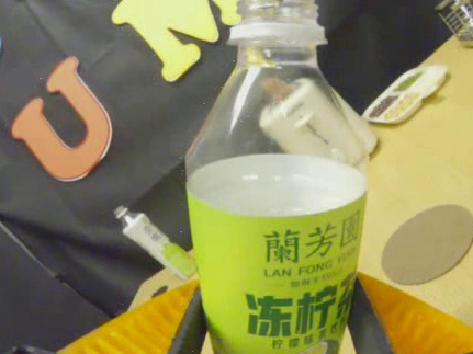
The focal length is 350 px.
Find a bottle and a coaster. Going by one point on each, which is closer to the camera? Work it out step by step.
Bottle: pixel (274, 160), depth ~ 10.2 cm
Coaster: pixel (426, 248), depth ~ 27.9 cm
Depths: 10.2 < 27.9
Closer to the camera: bottle
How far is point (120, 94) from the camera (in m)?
0.807
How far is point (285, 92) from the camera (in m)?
0.107
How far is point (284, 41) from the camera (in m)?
0.108
